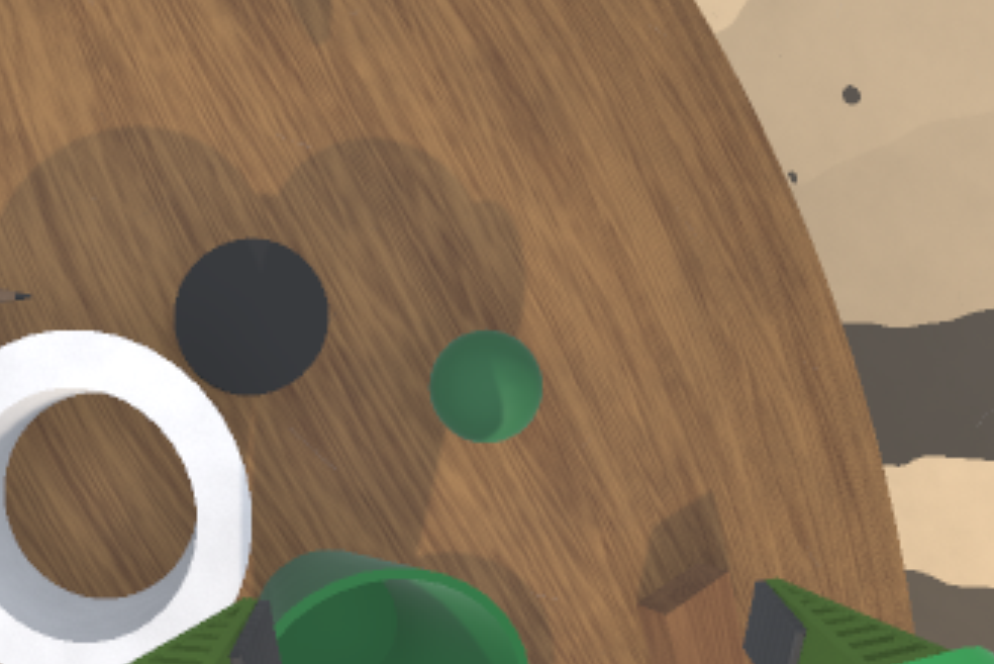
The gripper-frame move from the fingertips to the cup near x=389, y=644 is 4.0 centimetres left, 7.9 centimetres down and 11.0 centimetres forward.
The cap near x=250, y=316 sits 15.0 centimetres from the gripper's fingertips.
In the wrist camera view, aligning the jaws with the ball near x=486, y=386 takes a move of 0.2 centimetres left and 2.6 centimetres up.
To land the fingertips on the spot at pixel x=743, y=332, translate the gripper 14.6 centimetres right, 3.4 centimetres up and 22.3 centimetres forward.
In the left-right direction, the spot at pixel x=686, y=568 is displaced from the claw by 10.6 centimetres right.
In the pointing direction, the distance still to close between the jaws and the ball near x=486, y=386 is 11.1 centimetres.
